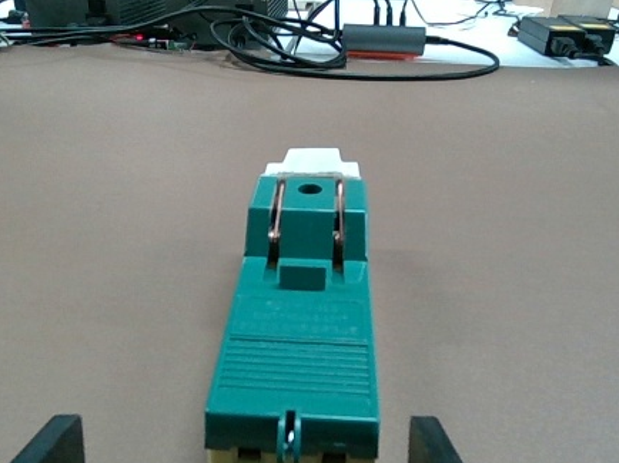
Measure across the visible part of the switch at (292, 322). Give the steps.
Real size ≈ 4.2 cm
Endpoints: (227, 322), (372, 322)
Size in the image = 372 - 227 = 145 px
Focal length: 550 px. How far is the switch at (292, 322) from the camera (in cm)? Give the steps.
Depth = focal length · real size / size in the image = 550 · 4.2 / 145 = 15.9 cm
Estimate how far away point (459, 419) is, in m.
0.170
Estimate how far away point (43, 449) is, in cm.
12.7
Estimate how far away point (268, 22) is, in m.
0.588
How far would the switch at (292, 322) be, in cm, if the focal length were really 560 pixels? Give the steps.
Depth = focal length · real size / size in the image = 560 · 4.2 / 145 = 16.2 cm
